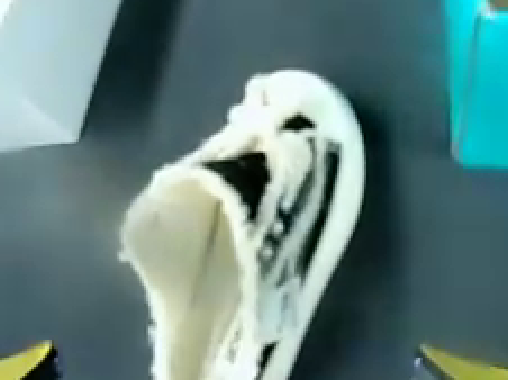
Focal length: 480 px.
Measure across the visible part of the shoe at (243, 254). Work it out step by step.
Physical size ≈ 13.5 cm
Edge pixels: (131, 205), (324, 290)
Size in the image = √((324 - 131)² + (290 - 205)²) = 211 px
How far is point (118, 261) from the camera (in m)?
0.380
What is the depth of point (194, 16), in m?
0.474
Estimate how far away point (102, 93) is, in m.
0.470
